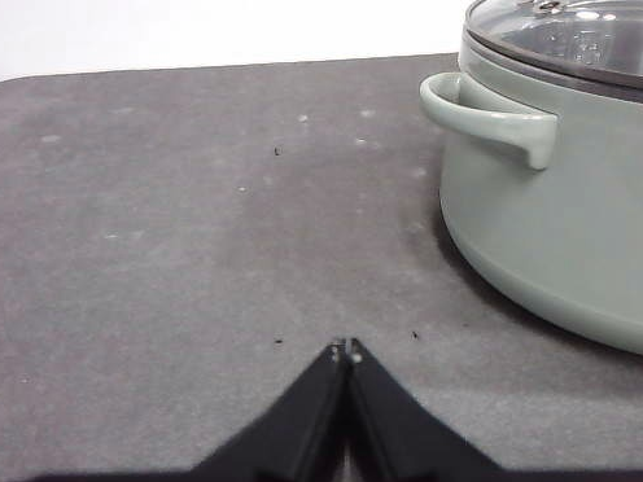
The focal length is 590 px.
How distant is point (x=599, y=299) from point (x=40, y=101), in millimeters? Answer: The distance from point (x=40, y=101) to point (x=599, y=299) is 613 millimeters.
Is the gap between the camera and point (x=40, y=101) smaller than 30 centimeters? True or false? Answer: False.
